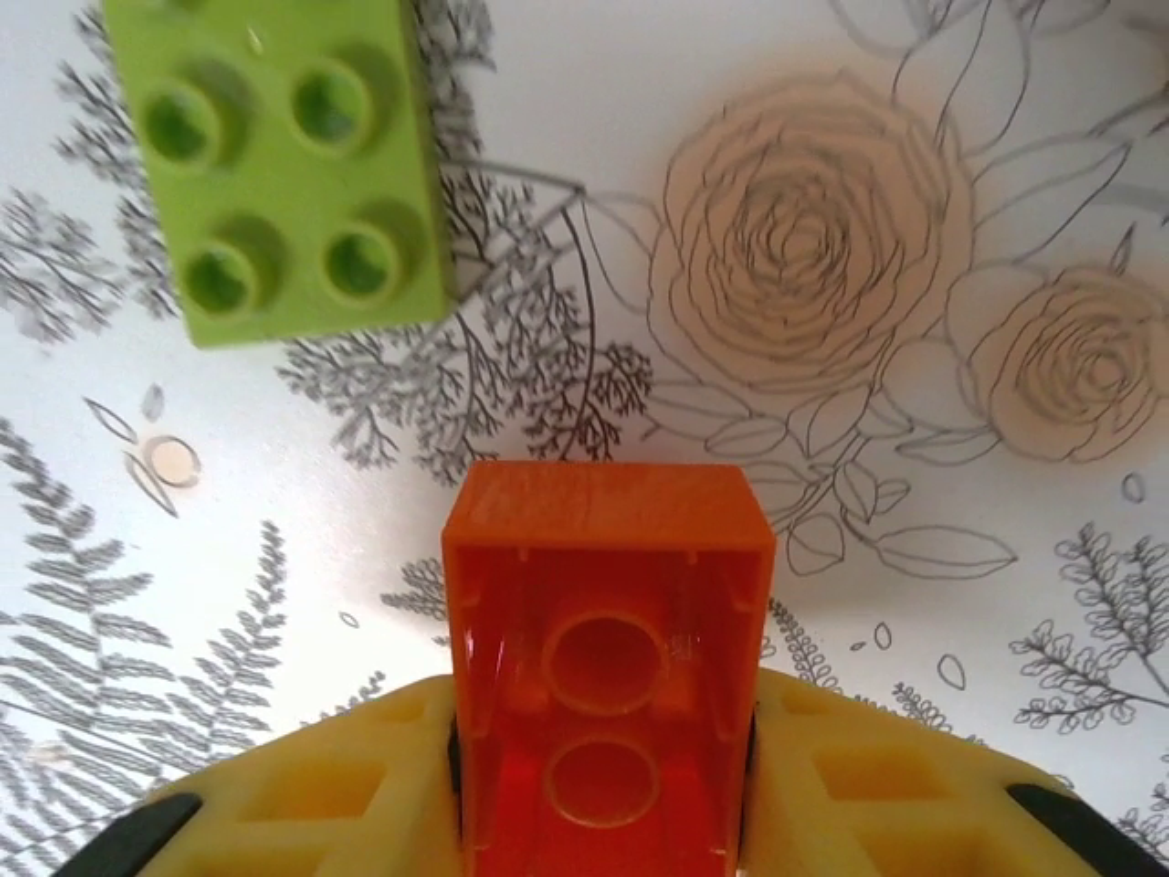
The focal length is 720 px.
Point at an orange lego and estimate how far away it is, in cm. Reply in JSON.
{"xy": [607, 585], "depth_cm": 7.5}
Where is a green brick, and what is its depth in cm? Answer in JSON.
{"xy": [282, 119], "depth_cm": 7.7}
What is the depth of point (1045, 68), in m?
0.084
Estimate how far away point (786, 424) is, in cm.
9.7
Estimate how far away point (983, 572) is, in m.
0.103
